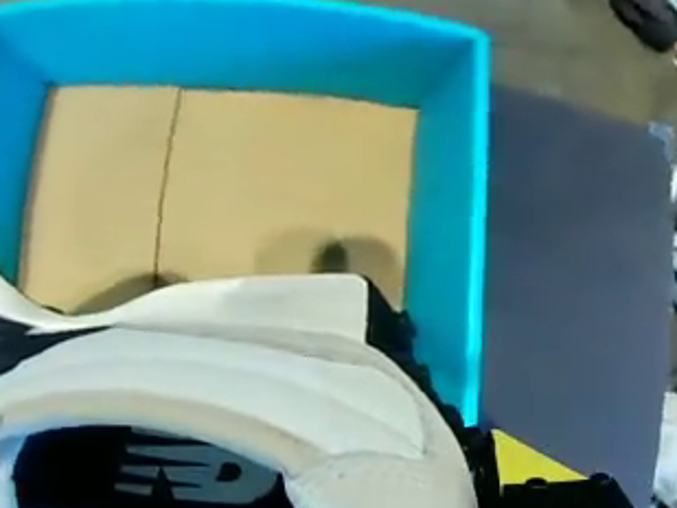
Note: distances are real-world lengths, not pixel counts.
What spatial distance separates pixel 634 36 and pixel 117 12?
1803 millimetres

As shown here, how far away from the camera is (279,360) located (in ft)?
0.310

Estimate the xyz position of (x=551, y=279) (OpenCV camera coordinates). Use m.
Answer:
(0.202, 0.024, 0.408)

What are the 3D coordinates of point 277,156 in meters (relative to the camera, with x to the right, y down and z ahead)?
(-0.053, -0.080, 0.379)

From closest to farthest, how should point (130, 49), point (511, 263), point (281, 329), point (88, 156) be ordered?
1. point (281, 329)
2. point (130, 49)
3. point (88, 156)
4. point (511, 263)

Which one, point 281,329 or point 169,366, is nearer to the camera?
point 169,366

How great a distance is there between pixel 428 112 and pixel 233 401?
317 mm

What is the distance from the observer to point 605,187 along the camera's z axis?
421mm

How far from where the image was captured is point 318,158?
1.255 ft

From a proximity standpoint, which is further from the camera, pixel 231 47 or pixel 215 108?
pixel 215 108

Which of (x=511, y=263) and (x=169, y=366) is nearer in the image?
(x=169, y=366)

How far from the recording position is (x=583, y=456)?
15.58 inches

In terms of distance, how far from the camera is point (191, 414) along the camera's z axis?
86mm

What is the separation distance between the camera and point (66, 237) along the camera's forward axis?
13.90 inches

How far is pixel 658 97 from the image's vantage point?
135.2 cm

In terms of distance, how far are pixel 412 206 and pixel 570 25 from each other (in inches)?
55.14

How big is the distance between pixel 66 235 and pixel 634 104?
1.683 metres

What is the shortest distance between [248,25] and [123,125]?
0.160 m

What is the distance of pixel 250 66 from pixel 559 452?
1.482 feet

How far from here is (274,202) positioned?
37.7 cm

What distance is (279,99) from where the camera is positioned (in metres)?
0.381

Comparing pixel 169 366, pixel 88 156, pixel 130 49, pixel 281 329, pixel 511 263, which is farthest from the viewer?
pixel 511 263

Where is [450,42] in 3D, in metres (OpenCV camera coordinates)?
(0.066, -0.139, 0.273)
